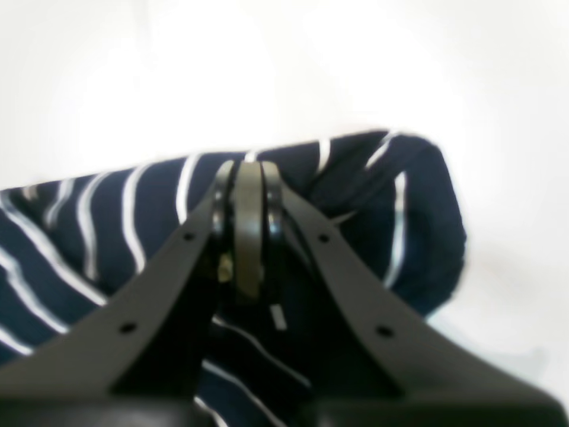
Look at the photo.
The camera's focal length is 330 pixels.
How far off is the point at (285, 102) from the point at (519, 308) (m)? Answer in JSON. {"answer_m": 0.132}
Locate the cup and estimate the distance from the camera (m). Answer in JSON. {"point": null, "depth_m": null}
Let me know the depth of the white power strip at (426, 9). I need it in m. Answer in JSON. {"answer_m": null}
